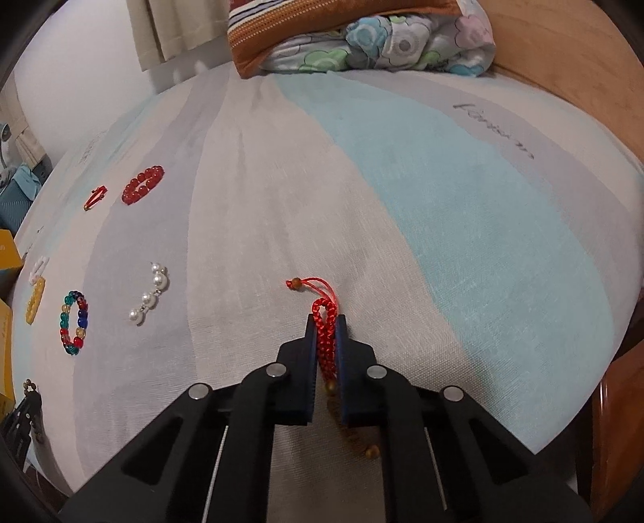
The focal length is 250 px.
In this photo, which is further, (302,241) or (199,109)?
(199,109)

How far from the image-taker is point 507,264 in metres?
0.126

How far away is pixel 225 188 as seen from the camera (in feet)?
0.671

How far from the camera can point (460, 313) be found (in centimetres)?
11.6

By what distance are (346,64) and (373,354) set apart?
73.1cm

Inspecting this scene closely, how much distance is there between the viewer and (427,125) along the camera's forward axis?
0.234 meters

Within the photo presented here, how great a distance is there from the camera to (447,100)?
0.286 metres

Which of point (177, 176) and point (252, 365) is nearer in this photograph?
point (252, 365)

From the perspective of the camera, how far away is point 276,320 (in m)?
0.128

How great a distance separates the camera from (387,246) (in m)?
0.146

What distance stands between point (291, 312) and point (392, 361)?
0.058 m

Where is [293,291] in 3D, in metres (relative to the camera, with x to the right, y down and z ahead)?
(-0.020, 0.016, 0.136)

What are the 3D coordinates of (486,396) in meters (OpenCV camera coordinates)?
(0.076, 0.065, 0.089)

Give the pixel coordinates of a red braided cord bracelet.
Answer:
[324,322]

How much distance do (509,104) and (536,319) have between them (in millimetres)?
427

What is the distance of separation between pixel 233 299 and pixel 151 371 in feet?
0.243

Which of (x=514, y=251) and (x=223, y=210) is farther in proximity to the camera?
(x=223, y=210)

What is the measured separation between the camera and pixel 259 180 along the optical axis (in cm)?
20.3
